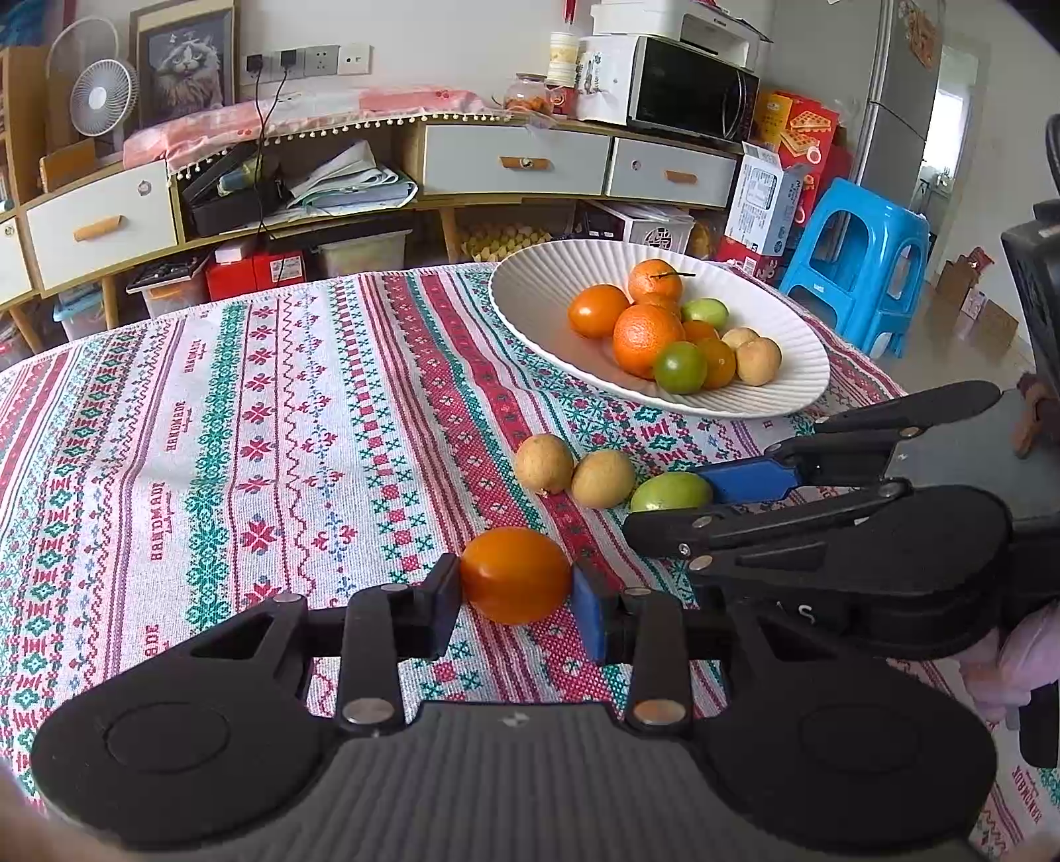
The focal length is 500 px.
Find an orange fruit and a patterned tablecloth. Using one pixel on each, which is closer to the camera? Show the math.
Orange fruit: pixel (515, 573), depth ≈ 14.2 cm
Patterned tablecloth: pixel (278, 424), depth ≈ 22.7 cm
Depths: 14.2 < 22.7
Answer: orange fruit
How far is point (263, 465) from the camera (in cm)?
20.5
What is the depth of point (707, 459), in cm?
24.0
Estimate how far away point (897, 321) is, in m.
1.109
